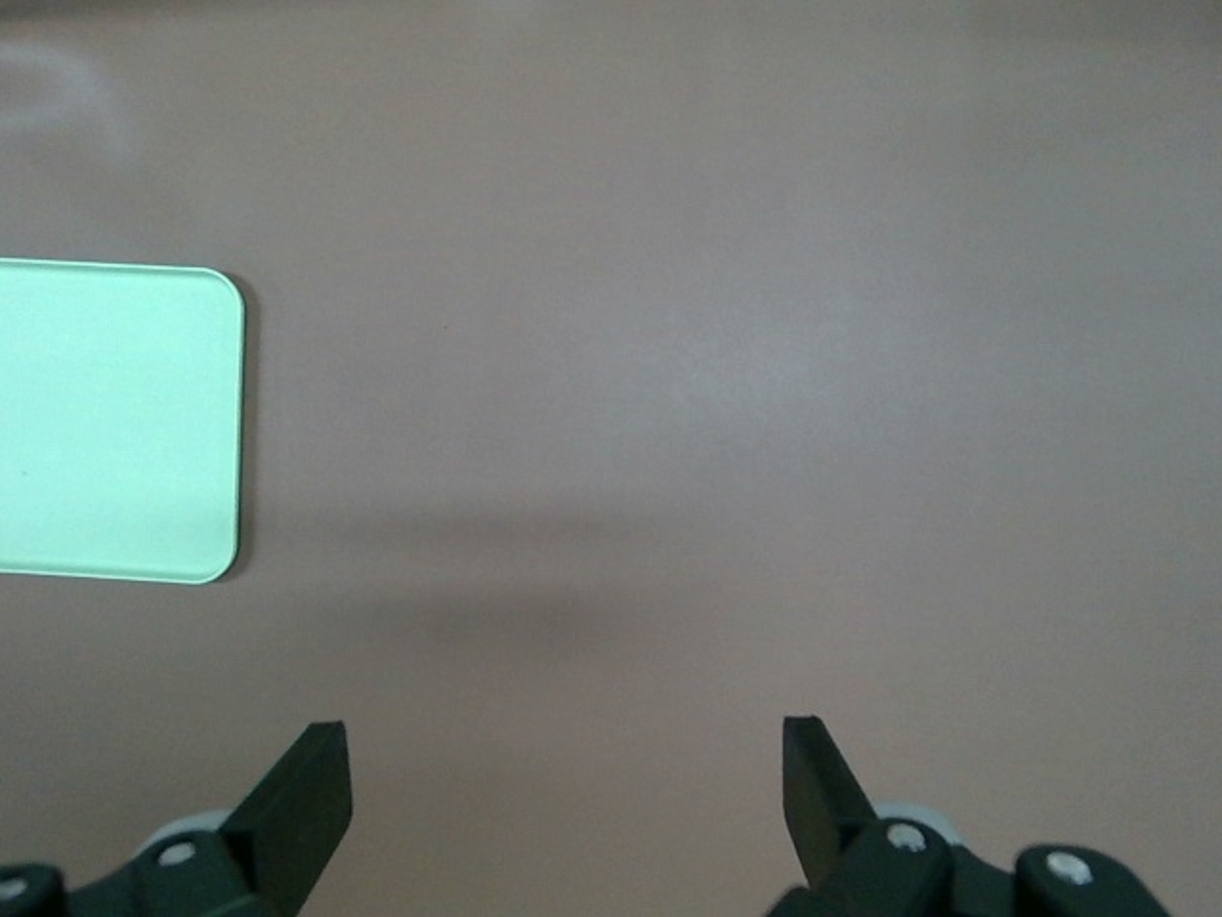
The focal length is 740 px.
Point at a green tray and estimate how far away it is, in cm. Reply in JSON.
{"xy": [121, 354], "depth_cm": 62.1}
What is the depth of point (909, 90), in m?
0.59
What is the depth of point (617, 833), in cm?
62.6
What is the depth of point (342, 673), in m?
0.63
